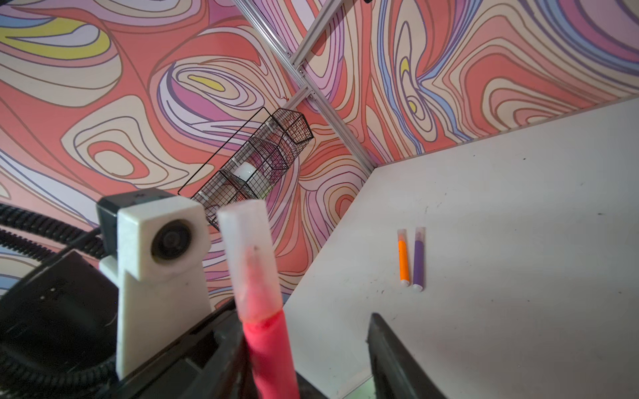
From the TCP, which is closer: the pink pen @ (265, 334) or the whole purple pen @ (420, 231)?
The pink pen.

Depth reading at the orange pen @ (404, 277) in millimeters?
About 408 millimetres.

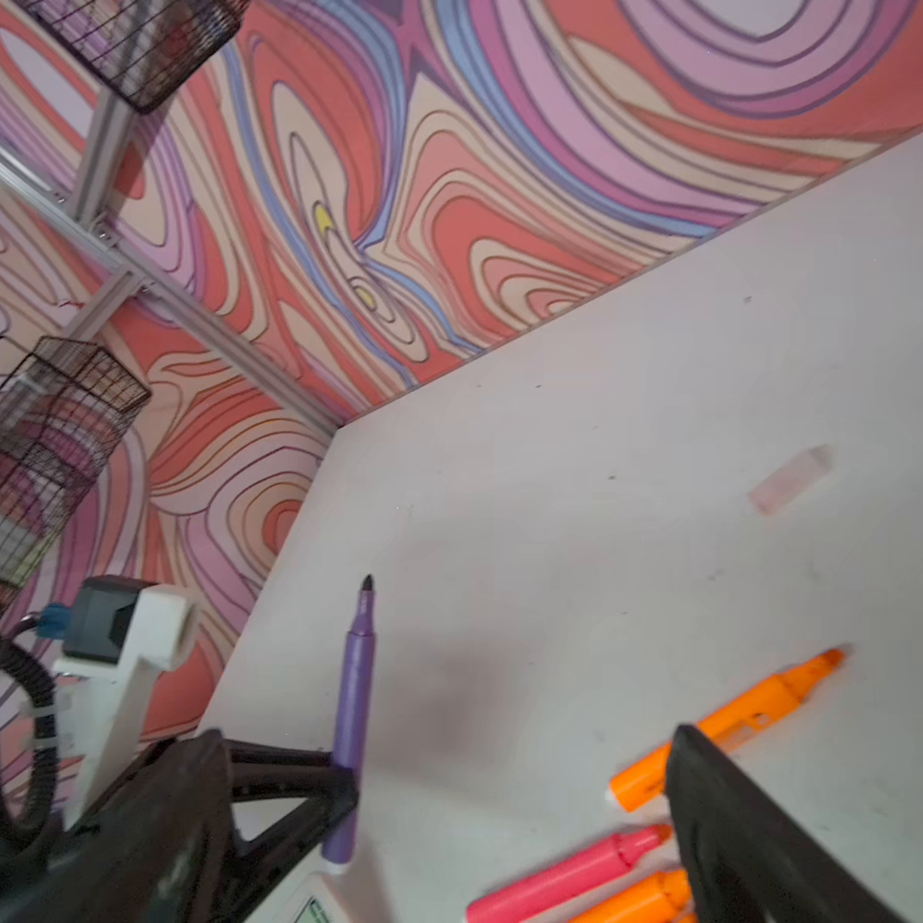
From the TCP, which is closer: the orange pen @ (779, 694) or the purple pen @ (354, 703)?
The purple pen.

Depth reading at the pink pen @ (604, 860) in millimeters?
About 239 millimetres.

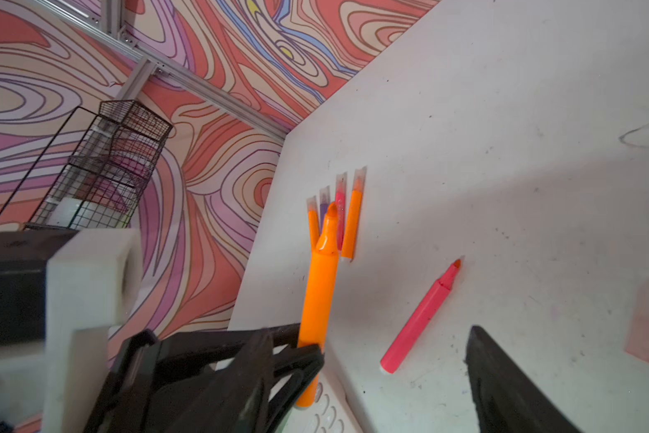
From the TCP, which is closer: the orange pen @ (349, 243) or the pink pen @ (437, 293)?
The pink pen.

